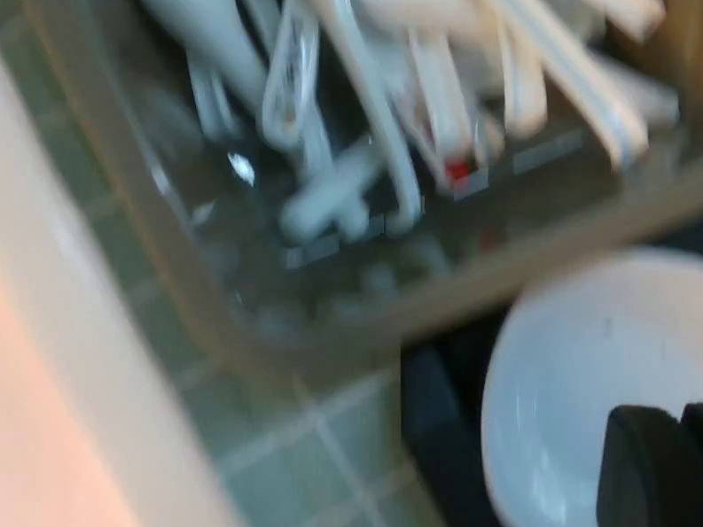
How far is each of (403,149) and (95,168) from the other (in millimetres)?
118

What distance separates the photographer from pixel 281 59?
28.6 cm

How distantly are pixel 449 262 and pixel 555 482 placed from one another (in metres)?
0.111

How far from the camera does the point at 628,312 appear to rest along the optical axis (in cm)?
31.0

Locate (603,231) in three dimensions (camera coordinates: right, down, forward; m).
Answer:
(0.074, -0.009, 0.236)

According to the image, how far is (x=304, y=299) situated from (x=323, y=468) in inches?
2.96

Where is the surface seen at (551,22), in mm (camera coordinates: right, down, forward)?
(69, -84, 277)

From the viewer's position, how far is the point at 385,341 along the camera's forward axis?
0.756 ft

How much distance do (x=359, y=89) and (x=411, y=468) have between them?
149 millimetres

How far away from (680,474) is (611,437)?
19 mm

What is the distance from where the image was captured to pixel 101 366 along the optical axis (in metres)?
0.165

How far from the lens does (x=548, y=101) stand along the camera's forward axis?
0.299 meters

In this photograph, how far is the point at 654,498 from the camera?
9.2 centimetres

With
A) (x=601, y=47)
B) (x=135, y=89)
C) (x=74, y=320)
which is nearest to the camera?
(x=74, y=320)

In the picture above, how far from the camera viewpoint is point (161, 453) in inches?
6.56

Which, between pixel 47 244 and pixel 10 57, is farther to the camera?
pixel 10 57

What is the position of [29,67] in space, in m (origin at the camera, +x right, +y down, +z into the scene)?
(-0.122, -0.075, 0.307)

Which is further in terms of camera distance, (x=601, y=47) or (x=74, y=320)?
(x=601, y=47)

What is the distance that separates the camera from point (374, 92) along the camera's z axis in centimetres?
29.5

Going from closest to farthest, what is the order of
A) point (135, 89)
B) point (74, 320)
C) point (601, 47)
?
1. point (74, 320)
2. point (135, 89)
3. point (601, 47)

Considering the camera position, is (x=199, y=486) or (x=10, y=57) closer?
(x=199, y=486)

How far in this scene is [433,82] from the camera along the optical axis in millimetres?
297

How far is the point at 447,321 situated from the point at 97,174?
155mm
